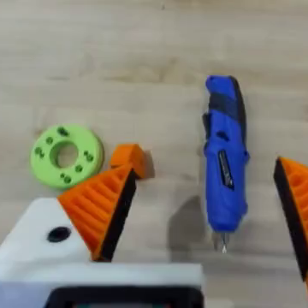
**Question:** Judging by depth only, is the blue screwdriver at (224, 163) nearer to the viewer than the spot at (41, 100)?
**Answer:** yes

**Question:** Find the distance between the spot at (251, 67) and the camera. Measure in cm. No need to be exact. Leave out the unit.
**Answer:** 43

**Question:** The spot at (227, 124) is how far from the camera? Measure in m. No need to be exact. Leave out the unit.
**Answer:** 0.38

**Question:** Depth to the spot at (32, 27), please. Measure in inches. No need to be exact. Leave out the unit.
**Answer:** 20

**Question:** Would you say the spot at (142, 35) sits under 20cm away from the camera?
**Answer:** no

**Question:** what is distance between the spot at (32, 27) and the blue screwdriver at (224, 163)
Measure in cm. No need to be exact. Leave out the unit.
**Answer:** 37

